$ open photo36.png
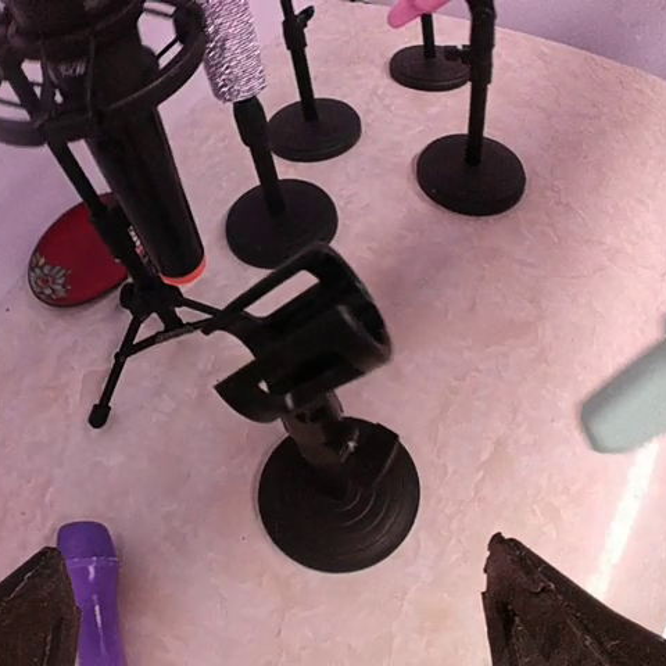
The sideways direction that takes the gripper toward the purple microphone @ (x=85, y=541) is left.
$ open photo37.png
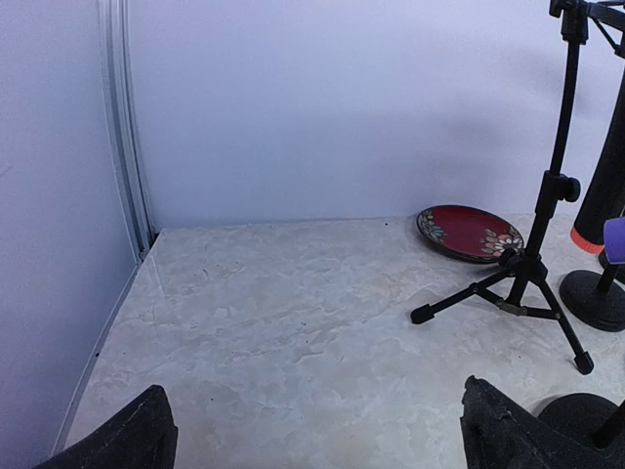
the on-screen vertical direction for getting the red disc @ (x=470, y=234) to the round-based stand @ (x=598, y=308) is down
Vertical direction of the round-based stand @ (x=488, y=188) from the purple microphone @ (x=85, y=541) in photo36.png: up
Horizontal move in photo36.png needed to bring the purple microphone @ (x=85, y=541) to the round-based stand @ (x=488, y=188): right.
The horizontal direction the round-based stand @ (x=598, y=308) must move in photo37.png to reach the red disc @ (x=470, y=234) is left.
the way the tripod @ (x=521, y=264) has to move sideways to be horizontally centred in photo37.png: left.
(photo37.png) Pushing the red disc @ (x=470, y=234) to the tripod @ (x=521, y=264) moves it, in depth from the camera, closer
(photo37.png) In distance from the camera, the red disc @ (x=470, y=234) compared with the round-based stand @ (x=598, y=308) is farther.
